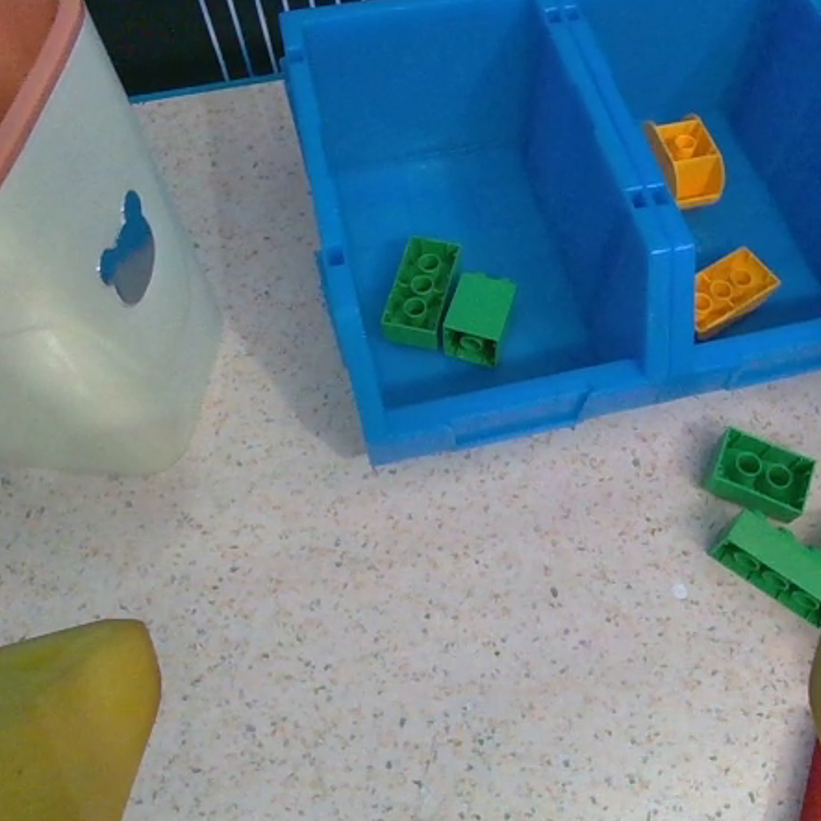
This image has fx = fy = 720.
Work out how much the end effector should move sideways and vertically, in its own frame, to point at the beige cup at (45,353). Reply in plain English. Move 16.6 centimeters to the left and 3.6 centimeters down.
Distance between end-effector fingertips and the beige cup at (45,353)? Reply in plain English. It's 24.7 centimeters.
